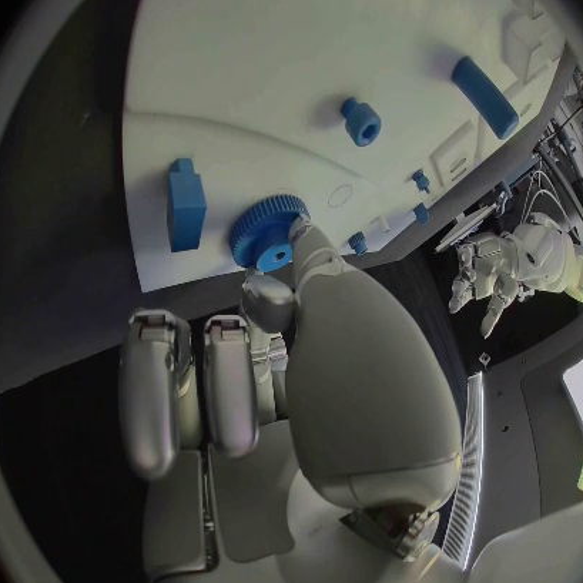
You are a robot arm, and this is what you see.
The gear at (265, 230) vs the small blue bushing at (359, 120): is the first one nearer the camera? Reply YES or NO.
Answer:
NO
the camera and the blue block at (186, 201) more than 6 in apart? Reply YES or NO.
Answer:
NO
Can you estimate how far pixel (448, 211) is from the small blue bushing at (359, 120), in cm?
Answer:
Best guess: 50.2 cm.
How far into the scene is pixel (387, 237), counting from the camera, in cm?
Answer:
That's 31.5 cm.
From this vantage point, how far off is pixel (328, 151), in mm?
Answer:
97 mm or so.
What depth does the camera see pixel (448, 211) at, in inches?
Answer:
It's 14.9 in away.
